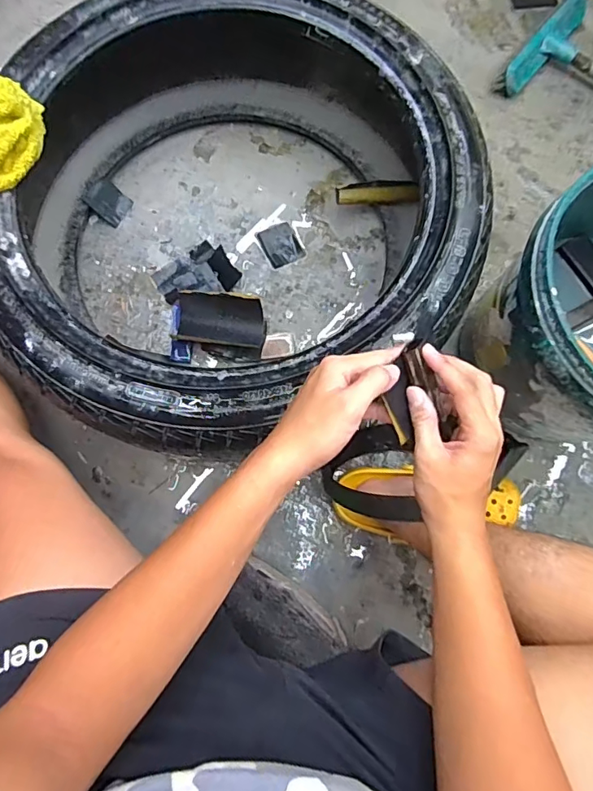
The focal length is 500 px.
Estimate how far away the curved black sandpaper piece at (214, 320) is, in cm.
77.7
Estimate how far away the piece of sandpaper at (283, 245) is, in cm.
84.9
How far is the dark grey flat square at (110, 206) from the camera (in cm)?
85.5
